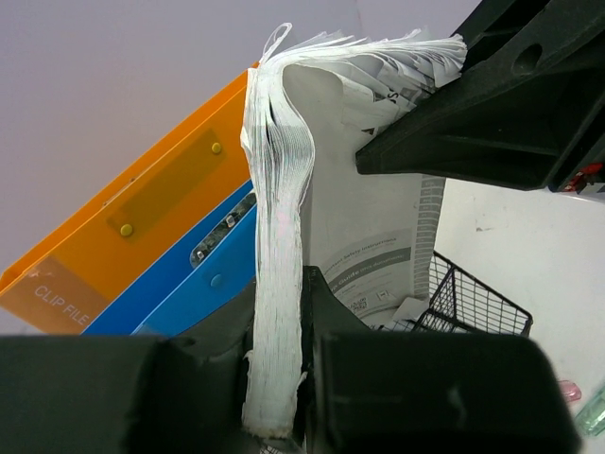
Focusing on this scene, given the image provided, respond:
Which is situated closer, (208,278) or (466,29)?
(466,29)

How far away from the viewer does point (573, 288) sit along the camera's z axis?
17.59 inches

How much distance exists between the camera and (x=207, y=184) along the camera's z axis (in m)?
0.28

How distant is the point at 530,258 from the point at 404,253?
0.34 m

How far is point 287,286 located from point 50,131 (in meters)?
0.35

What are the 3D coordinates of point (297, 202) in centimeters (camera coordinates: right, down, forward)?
(-0.2, -0.8, 9.7)

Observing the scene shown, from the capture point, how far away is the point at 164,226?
0.850 feet

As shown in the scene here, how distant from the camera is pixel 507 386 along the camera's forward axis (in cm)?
3.1

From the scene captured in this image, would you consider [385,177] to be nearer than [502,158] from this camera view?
No

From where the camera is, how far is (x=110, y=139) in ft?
1.22

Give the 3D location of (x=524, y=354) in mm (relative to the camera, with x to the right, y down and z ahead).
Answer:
(20, 11, 34)

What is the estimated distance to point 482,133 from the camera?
140mm

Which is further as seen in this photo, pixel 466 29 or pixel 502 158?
pixel 502 158

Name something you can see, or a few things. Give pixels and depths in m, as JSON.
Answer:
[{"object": "blue folder", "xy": [213, 284], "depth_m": 0.193}]

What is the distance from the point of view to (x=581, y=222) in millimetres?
501

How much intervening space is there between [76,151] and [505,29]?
14.42 inches

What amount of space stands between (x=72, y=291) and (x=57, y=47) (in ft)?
0.76

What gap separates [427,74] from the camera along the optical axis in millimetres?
130
